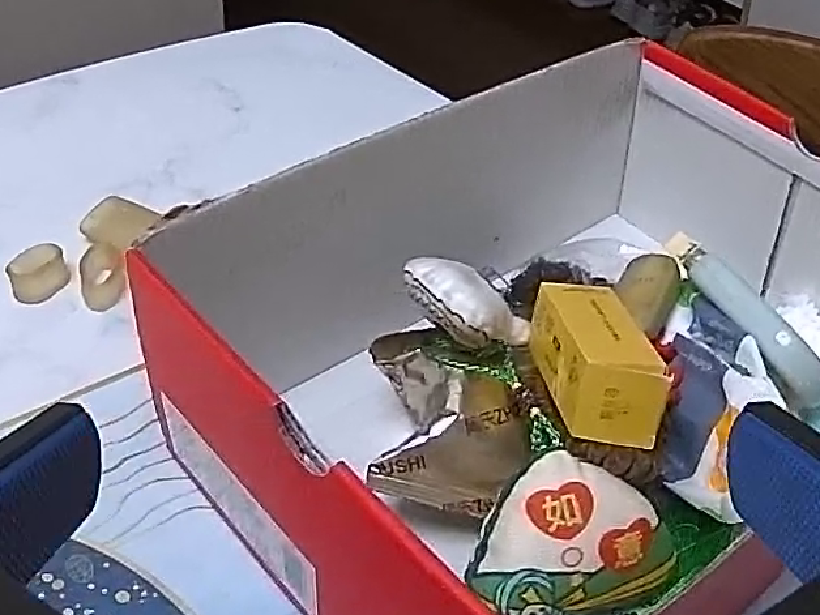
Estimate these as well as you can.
* **the yellow box near (610, 383) width (real) (millimeters):** 40
* **camera-to-yellow box near (610, 383) distance (millimeters):** 325
